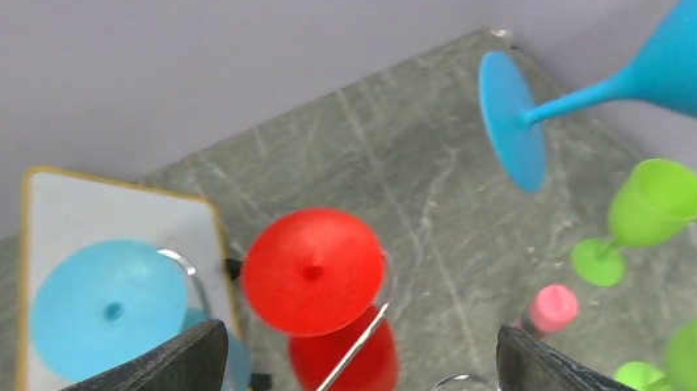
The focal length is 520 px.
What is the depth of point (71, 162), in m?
0.614
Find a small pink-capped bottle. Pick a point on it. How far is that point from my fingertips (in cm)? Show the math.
Where the fingertips would meet: pixel (369, 334), depth ≈ 14.9 cm
Small pink-capped bottle: pixel (554, 306), depth ≈ 51.4 cm
Ahead = object depth − fingertip depth = 51.4 − 14.9 = 36.5 cm
Right of the fingertips ≈ 18.9 cm
Down from the fingertips ≈ 1.8 cm
Distance = √(ahead² + right² + down²) = √(36.5² + 18.9² + 1.8²) = 41.1 cm
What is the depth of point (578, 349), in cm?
63.4
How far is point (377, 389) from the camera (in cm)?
35.7
